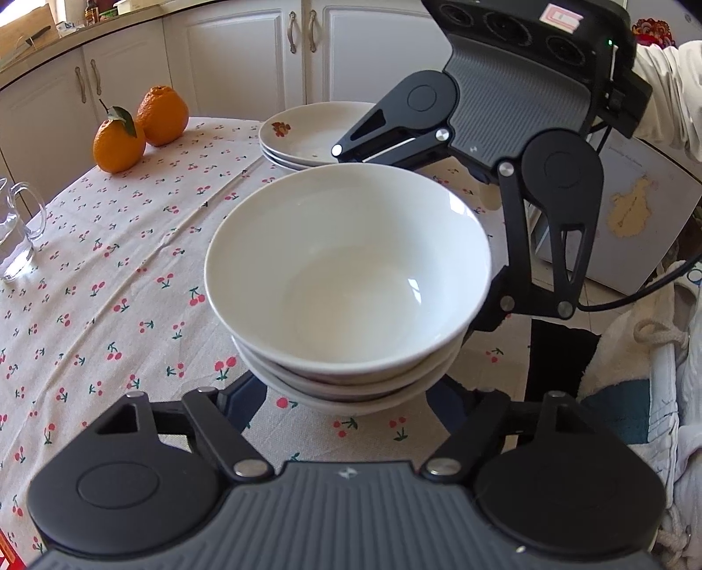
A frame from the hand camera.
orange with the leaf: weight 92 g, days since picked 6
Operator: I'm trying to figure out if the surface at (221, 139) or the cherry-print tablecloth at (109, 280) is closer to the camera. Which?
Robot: cherry-print tablecloth at (109, 280)
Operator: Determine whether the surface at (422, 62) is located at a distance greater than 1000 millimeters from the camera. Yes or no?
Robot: No
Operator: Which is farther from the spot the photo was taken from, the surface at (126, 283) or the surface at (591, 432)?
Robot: surface at (126, 283)
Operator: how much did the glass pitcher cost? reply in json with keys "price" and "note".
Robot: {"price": null, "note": "can't tell the price from the photo"}
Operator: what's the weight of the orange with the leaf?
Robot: the orange with the leaf weighs 92 g.
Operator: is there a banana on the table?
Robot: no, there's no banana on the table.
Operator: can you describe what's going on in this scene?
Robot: a dark gripper is holding a stack of white bowls over a table covered with a cherry-print cloth, and another similar gripper is on the right near some plates. two oranges and a clear glass pitcher are also on the table. white cabinets with metal handles are in the background.
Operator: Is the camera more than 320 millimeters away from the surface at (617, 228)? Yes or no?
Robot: Yes
